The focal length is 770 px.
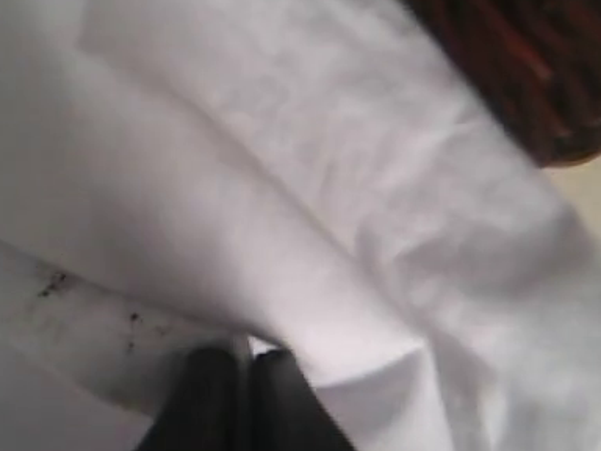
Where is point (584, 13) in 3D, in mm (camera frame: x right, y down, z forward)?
(83, -63, 235)

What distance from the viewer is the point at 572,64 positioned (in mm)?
245

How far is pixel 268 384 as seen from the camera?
0.339ft

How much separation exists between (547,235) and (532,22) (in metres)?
0.080

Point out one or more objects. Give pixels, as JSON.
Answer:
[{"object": "white T-shirt", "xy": [212, 162]}]

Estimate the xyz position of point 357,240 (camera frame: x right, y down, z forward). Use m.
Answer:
(0.019, 0.005, 0.259)

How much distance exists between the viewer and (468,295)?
0.271m

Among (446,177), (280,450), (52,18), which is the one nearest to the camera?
(280,450)

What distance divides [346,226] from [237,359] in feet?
0.485

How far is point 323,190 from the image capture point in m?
0.255

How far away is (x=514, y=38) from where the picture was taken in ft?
0.843

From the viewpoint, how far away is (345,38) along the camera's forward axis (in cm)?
26.0

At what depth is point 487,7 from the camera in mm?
261

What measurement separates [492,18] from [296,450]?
0.207 meters

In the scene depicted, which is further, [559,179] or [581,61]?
[559,179]

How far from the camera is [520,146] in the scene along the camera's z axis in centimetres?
27.9

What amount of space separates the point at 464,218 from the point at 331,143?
0.057 meters

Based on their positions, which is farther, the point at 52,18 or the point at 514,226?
the point at 514,226
